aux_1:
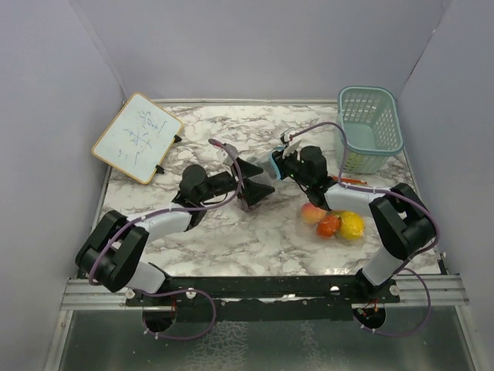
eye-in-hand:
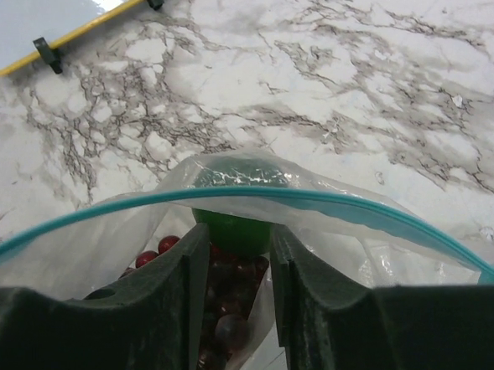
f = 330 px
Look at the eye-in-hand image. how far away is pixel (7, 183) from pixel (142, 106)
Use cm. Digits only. 16.5
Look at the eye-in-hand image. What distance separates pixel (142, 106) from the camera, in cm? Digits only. 36.3
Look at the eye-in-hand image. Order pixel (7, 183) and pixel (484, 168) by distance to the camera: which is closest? pixel (484, 168)
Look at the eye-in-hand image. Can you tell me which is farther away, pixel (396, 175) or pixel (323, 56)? pixel (323, 56)
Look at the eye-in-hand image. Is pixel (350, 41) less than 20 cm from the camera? no
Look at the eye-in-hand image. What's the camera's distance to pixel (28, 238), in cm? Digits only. 30.4
